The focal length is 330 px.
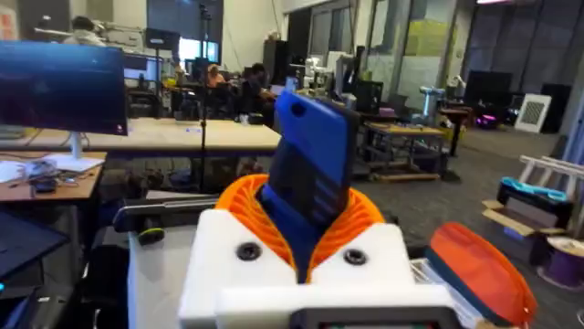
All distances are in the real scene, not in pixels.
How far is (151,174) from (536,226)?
3314 mm

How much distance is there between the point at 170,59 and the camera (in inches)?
186.10

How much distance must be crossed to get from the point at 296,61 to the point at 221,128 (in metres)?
3.899

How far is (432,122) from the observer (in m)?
4.564

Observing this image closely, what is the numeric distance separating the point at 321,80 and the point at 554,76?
166.66 inches

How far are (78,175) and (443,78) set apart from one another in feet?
17.596

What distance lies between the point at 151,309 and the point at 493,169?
6.206 meters

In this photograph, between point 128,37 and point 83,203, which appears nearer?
point 83,203

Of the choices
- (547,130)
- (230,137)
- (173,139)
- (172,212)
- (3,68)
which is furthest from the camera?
(547,130)

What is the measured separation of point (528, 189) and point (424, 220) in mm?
927

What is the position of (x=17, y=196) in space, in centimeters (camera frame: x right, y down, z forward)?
(-97.9, 12.8, 117.1)

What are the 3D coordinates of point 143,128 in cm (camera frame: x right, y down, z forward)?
(-108.3, -22.3, 237.1)

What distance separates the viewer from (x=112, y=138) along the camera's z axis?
2045 millimetres

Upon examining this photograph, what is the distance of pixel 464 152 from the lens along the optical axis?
655.3 cm

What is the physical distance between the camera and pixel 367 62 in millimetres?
6039

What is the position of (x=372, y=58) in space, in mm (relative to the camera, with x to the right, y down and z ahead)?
(1372, -1804, 5967)

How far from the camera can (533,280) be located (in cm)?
252.3

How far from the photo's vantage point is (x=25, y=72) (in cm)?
141.0

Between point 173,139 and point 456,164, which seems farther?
point 456,164

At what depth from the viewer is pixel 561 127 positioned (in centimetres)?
557.7

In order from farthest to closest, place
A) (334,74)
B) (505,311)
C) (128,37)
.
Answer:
(128,37)
(334,74)
(505,311)

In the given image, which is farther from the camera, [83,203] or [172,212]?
[83,203]

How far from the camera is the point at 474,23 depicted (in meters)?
6.073
